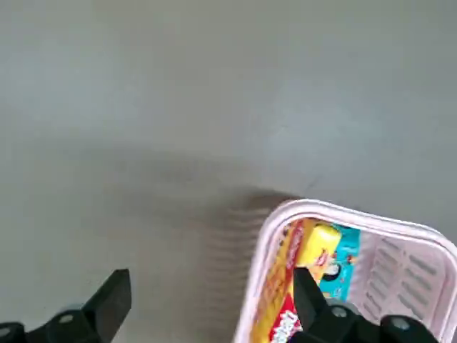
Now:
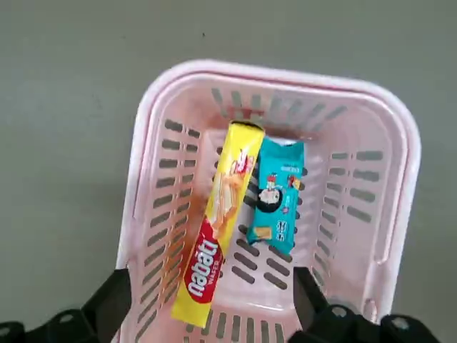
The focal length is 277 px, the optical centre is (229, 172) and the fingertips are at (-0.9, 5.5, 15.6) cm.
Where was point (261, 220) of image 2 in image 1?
[324, 286]
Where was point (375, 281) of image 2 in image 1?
out of view
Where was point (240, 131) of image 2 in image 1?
[323, 234]
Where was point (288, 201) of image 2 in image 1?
[345, 273]
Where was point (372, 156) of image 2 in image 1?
[424, 266]
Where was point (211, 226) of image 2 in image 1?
[294, 301]
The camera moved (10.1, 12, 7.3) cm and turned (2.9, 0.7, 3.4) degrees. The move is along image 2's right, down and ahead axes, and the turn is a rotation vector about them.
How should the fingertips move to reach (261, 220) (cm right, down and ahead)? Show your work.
In image 1: (324, 286)
Lens distortion: small
With the camera's turn undone = (324, 286) rotated by (-2.9, -0.7, -3.4) degrees = (329, 296)
Parallax in y = 296 - 220 = 76 px
Pixels from centre = 296 - 172 = 124 px
Depth = (focal length * move down - pixels from centre * move ahead) / parallax = (277 * 12 - 124 * 7.3) / 76 = (3324 - 905.2) / 76 = 2418.8 / 76 = 31.8 cm
Right of the camera = (x - centre x) * depth / focal length = (261 - 229) * 31.8 / 277 = 3.7 cm
Down from the camera = (y - centre y) * depth / focal length = (220 - 172) * 31.8 / 277 = 5.5 cm
From the fingertips = (right, down, depth) - fingertips = (3.7, 5.5, 31.8) - (-0.9, 5.5, 15.6) = (4.6, 0.0, 16.2) cm
Would the fingertips close on that exact spot? no
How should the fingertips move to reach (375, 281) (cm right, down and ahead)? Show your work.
In image 1: out of view, so can't triangulate
Depth by eye: about 19.9 cm
Right of the camera = (x - centre x) * depth / focal length = (375 - 229) * 19.9 / 277 = 10.5 cm
Down from the camera = (y - centre y) * depth / focal length = (281 - 172) * 19.9 / 277 = 7.8 cm
From the fingertips = (right, down, depth) - fingertips = (10.5, 7.8, 19.9) - (-0.9, 5.5, 15.6) = (11.4, 2.3, 4.3) cm
Would the fingertips close on that exact spot? no
